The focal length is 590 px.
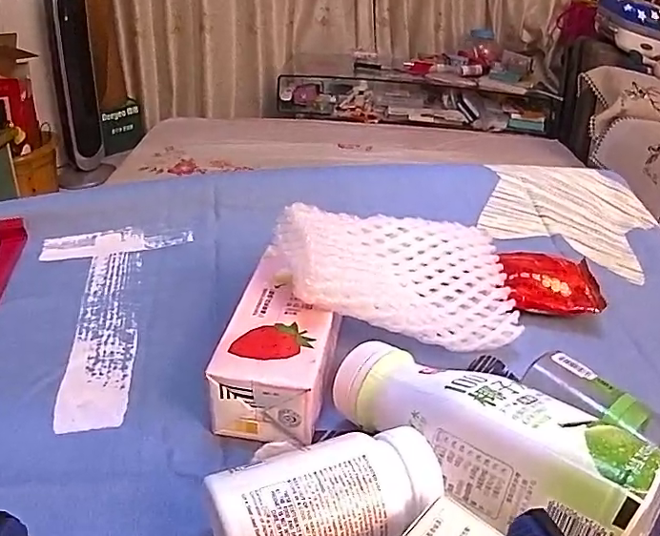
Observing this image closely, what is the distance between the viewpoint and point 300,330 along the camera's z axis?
0.917 ft

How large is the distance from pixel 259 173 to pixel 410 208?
0.128 meters

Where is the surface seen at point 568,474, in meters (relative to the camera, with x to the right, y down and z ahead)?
(0.082, 0.065, 0.176)

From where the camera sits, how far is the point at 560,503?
17.5cm

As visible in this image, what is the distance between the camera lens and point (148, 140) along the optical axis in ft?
7.716

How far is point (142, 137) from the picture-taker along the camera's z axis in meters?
2.615

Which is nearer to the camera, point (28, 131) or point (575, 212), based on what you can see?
point (575, 212)

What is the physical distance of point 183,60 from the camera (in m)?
2.716

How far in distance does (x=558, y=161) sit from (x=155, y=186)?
208.6 centimetres

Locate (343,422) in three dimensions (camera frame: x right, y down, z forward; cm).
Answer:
(0.7, 7.5, 27.9)

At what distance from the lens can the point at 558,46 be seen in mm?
2559

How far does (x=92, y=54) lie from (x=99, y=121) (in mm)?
305

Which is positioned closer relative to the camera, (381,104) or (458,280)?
(458,280)

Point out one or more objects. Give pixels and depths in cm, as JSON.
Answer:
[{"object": "white pill bottle", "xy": [322, 506], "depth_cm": 18.4}, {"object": "strawberry carton", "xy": [270, 356], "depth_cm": 26.1}, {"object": "red wrapper", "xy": [551, 284], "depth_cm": 37.6}, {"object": "green-and-white drink bottle", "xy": [493, 438], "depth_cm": 19.7}]

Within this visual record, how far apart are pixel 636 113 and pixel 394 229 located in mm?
2002

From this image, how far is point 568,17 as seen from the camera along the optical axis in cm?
246.9

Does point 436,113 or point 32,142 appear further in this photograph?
point 436,113

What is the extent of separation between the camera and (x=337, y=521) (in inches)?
7.24
